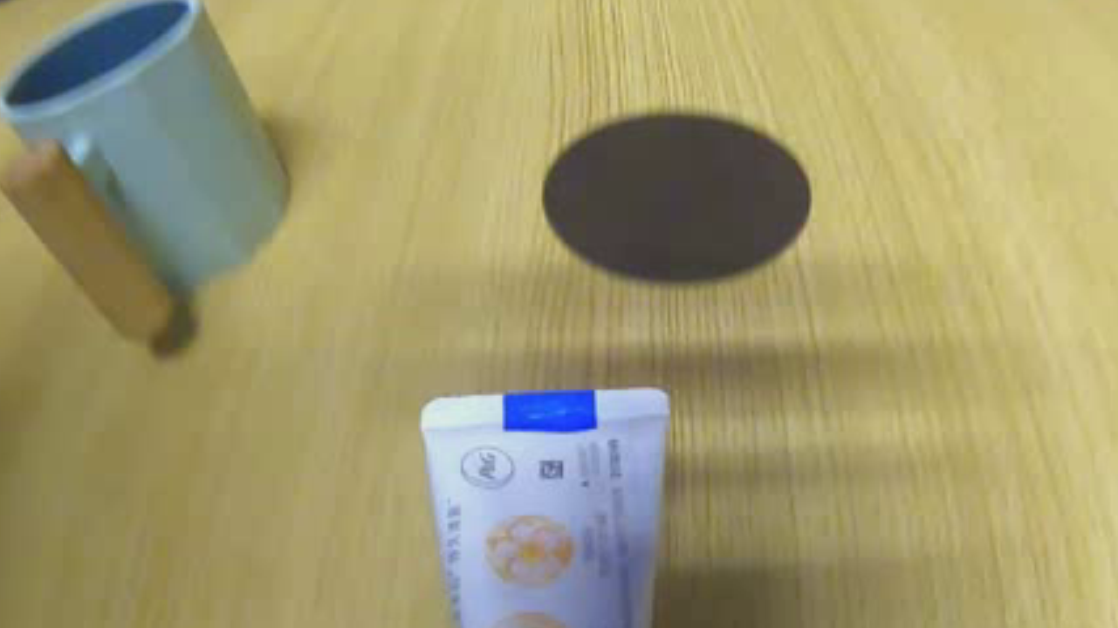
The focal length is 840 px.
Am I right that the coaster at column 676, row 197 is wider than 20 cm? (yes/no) No
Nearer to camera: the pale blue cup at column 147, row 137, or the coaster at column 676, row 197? The pale blue cup
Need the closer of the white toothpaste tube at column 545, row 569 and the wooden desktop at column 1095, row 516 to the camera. The white toothpaste tube
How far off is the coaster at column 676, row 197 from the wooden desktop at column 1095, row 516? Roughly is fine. 17 cm
